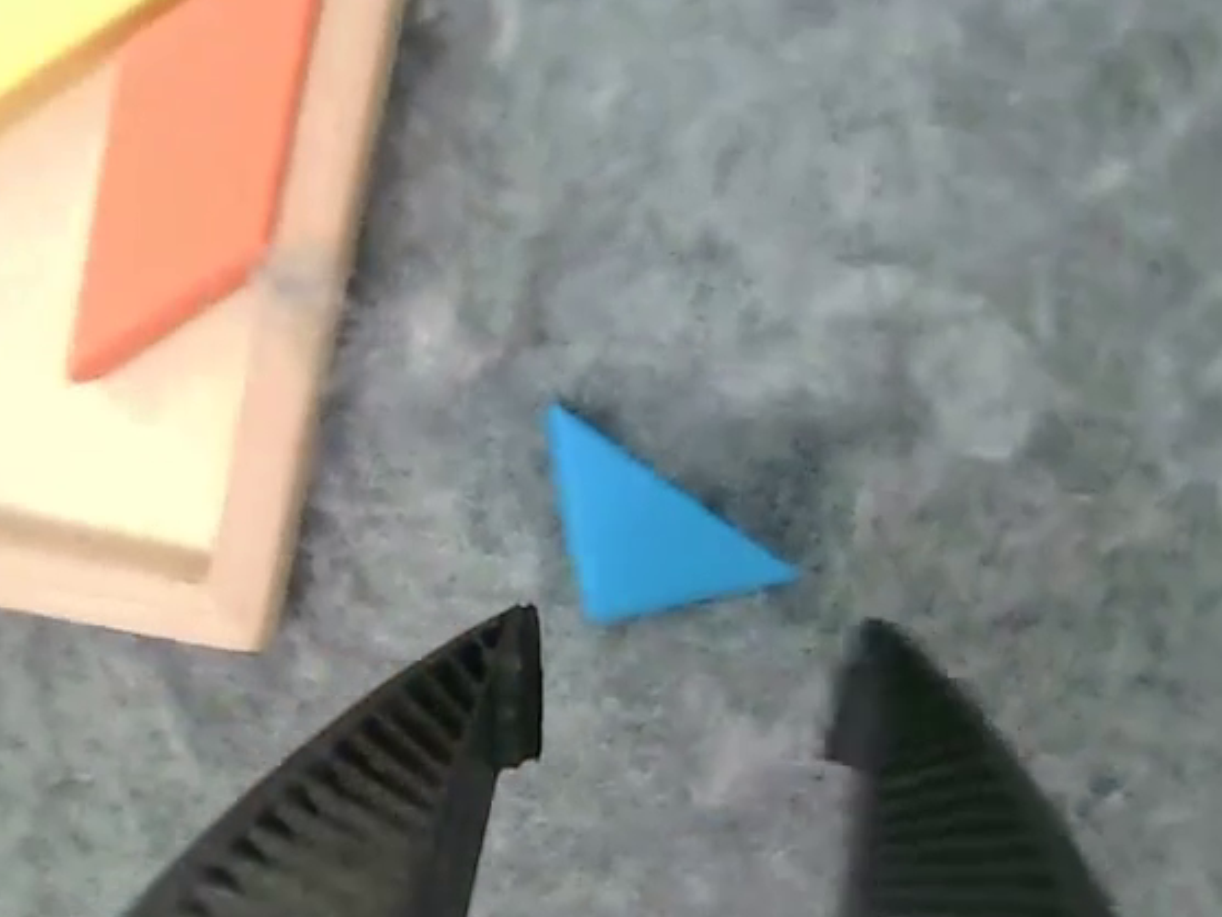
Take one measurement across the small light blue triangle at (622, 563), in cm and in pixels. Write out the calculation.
True size ≈ 2.4 cm
Edges: (586, 615), (677, 486)
Size in the image = √((677 − 586)² + (615 − 486)²) = 158 px
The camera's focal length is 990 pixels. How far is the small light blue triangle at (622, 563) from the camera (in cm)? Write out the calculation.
Distance = focal length × true size ÷ size in the image = 990 × 2.4 ÷ 158 = 15.0 cm
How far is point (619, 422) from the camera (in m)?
0.159
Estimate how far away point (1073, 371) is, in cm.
16.1
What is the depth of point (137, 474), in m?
0.153
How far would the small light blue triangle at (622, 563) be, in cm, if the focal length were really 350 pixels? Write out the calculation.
Distance = focal length × true size ÷ size in the image = 350 × 2.4 ÷ 158 = 5.3 cm
